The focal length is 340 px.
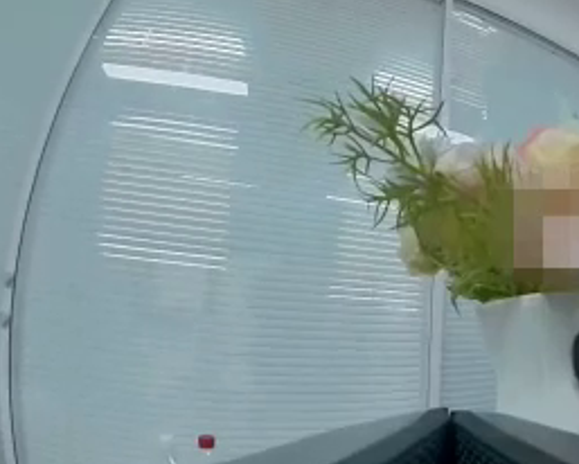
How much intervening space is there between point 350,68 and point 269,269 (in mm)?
659

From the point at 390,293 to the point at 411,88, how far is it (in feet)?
2.18

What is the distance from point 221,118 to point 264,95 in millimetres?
137

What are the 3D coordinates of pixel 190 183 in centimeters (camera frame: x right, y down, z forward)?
(-26.1, -12.4, 95.3)

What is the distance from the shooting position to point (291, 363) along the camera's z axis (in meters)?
0.87

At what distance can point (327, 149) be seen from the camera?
38.33 inches

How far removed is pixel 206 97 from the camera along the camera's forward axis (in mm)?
1003

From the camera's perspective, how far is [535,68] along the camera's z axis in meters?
1.07

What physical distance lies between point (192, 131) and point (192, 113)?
0.06 m

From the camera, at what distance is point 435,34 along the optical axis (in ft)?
3.52

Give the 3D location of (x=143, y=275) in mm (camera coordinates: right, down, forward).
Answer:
(-371, 105, 909)

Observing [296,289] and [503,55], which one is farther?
[503,55]

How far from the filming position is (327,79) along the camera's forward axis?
1022 mm

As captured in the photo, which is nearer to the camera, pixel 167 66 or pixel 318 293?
pixel 318 293

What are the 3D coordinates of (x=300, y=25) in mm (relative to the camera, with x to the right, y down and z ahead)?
(-6, -665, 1063)

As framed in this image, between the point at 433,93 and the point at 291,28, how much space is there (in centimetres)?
51.1

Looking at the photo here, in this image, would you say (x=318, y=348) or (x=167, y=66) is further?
(x=167, y=66)

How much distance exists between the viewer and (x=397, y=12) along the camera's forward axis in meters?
1.09

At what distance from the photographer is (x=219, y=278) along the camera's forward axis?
0.91m

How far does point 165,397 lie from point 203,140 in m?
0.66

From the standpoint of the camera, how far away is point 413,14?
3.566 feet
